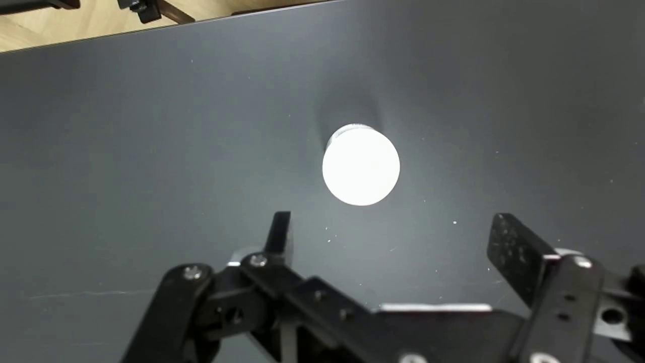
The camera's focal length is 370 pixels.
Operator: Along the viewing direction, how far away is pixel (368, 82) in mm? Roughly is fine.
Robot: 330 millimetres
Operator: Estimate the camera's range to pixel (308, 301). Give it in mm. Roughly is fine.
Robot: 89 millimetres
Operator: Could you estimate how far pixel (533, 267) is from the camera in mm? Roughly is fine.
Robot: 129 millimetres
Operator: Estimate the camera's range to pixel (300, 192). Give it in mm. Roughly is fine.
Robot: 354 millimetres
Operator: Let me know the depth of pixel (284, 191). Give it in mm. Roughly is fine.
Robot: 354 millimetres
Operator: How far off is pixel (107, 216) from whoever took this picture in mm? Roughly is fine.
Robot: 363 millimetres
